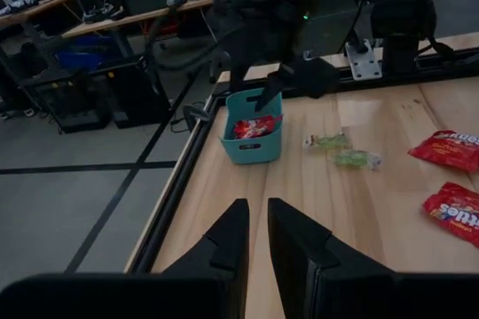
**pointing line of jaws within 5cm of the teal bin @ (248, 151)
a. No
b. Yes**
a

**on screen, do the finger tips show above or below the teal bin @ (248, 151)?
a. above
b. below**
b

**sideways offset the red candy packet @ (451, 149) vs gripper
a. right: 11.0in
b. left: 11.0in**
a

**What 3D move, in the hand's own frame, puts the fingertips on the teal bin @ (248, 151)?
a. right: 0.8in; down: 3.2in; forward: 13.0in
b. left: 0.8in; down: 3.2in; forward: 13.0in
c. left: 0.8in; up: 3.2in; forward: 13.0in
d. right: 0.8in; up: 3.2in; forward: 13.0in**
a

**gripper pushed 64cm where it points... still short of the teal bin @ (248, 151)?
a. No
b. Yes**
a

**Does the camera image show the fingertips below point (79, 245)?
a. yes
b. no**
b

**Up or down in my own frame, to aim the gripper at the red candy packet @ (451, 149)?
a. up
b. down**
b

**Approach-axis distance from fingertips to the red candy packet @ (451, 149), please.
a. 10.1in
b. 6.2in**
a

